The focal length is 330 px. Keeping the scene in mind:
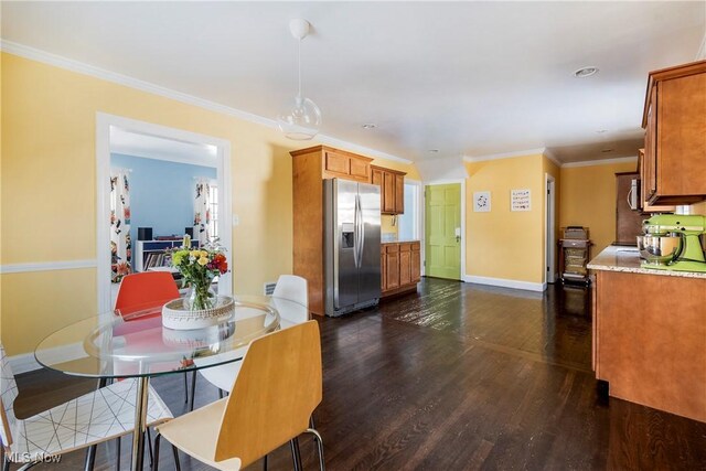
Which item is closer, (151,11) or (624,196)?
(151,11)

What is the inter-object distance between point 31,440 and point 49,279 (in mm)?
2135

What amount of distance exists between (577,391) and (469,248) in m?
4.48

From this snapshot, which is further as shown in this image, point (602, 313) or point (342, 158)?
point (342, 158)

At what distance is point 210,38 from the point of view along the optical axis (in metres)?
2.40

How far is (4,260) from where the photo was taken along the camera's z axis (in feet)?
8.34

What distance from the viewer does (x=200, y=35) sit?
2.38m

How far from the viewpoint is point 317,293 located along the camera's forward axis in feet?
14.4

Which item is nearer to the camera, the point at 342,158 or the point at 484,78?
the point at 484,78

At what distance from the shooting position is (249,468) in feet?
5.50

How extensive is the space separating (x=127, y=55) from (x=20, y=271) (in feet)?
6.32

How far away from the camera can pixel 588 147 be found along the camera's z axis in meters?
5.64

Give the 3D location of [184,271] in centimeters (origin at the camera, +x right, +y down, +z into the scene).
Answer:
(-86, 19, 168)

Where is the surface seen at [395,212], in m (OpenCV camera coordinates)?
(0.77, -0.42, 5.98)

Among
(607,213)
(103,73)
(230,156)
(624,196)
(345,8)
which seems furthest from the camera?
(607,213)

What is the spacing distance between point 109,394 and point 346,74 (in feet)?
9.27

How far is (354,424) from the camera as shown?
6.61 ft

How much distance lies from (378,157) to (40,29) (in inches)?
184

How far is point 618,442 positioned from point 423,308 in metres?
2.91

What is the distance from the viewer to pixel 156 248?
697cm

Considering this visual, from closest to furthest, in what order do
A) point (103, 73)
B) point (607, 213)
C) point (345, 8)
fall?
point (345, 8), point (103, 73), point (607, 213)

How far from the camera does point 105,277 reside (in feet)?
9.87

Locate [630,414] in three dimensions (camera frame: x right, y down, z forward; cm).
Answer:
(178, 115, 211)
